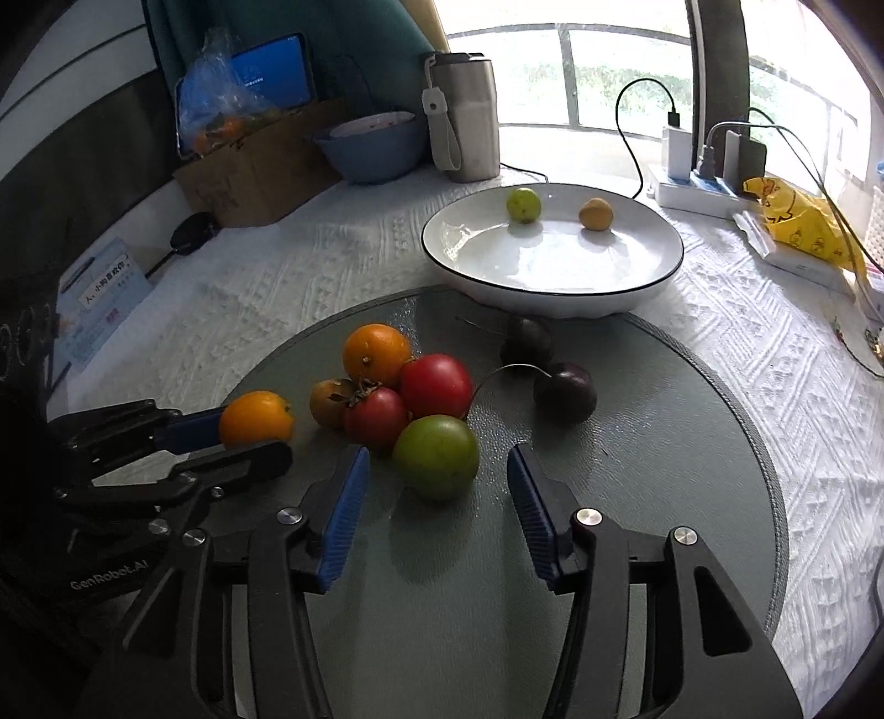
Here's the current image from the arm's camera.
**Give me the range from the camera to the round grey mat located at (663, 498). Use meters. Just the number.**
0.105

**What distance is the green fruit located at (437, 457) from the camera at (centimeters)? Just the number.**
11.4

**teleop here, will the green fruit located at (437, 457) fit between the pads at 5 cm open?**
yes

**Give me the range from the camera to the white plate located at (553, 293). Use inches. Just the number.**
5.7

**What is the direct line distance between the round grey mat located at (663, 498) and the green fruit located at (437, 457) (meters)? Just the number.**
0.092

